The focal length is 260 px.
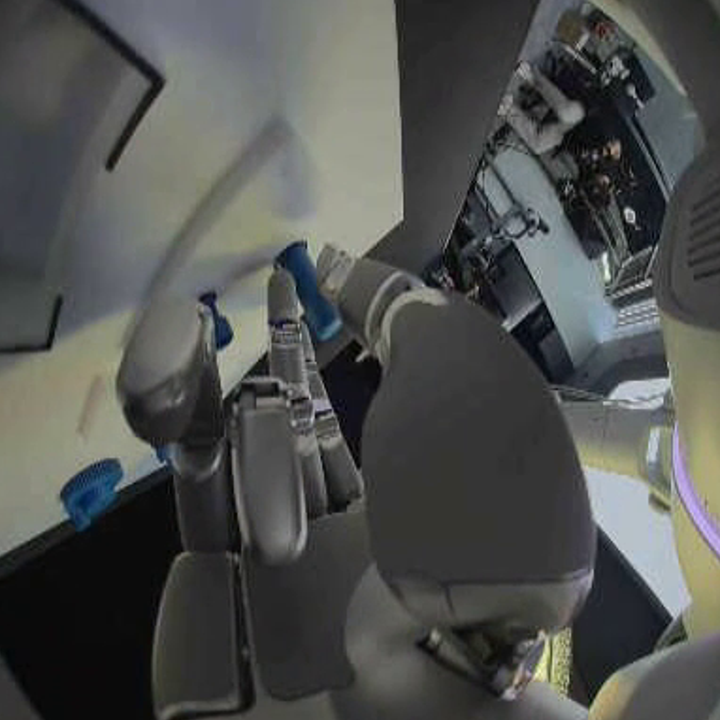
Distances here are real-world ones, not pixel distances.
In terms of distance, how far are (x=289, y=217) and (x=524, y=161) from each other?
3.153 metres

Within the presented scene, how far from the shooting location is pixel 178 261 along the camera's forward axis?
0.082 meters

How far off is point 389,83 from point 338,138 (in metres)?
0.030

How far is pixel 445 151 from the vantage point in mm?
169

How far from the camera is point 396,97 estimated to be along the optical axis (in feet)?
0.305

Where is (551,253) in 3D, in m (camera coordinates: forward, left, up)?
(2.263, -2.139, 0.963)

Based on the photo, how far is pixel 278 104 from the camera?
0.064 m

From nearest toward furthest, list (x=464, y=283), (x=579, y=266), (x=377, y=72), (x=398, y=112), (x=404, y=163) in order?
(x=377, y=72) → (x=398, y=112) → (x=404, y=163) → (x=464, y=283) → (x=579, y=266)

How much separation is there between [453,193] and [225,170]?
0.899 ft

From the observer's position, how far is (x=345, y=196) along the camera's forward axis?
0.444 feet

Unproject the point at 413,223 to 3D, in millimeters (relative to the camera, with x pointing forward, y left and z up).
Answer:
(259, -58, 120)

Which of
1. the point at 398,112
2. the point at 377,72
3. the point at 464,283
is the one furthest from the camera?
the point at 464,283

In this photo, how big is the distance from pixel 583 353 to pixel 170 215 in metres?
3.595

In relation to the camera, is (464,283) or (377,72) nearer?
(377,72)

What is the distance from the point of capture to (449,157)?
0.181 meters

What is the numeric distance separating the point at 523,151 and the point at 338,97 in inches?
124.51

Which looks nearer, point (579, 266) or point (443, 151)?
point (443, 151)

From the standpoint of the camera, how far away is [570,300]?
229.6cm

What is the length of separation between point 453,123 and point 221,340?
182 mm

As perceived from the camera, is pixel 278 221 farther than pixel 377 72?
Yes

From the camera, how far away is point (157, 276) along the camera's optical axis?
0.079 metres

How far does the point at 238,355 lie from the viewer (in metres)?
0.202

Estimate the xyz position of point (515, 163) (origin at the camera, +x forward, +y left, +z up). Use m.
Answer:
(2.135, -1.682, 1.734)
